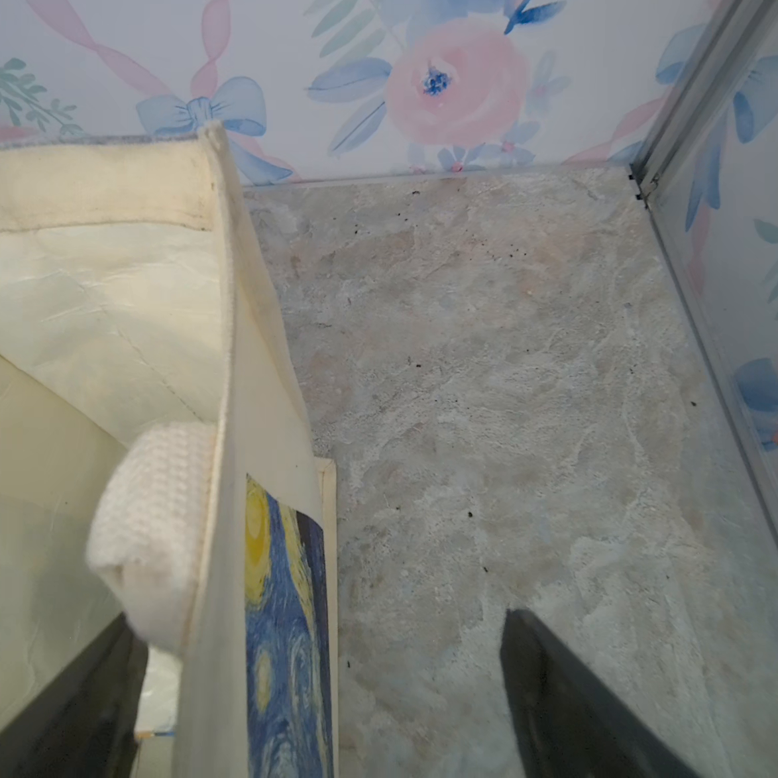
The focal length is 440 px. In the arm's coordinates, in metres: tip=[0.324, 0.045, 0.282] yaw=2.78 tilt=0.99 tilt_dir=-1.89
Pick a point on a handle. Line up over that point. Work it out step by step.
Handle: at (152, 519)
Where the gripper would land: (363, 652)
Error right in the picture ≈ -0.032 m
Error up in the picture ≈ 0.017 m
Picture right, in the arm's axes = (cos(yaw), sin(yaw)) = (cos(2.78), sin(2.78)) = (-0.935, 0.354)
Picture up, in the arm's axes = (-sin(yaw), cos(yaw)) = (-0.354, -0.935)
Move = error right * picture right + error up * picture up = -0.032 * (-0.935, 0.354) + 0.017 * (-0.354, -0.935) = (0.024, -0.027) m
Target = tip + move = (0.324, 0.045) + (0.024, -0.027) = (0.348, 0.018) m
Distance to move = sqrt(0.024^2 + (-0.027)^2) = 0.036 m
Lined up before moving (within 0.02 m)? 0.036 >= 0.02, so no
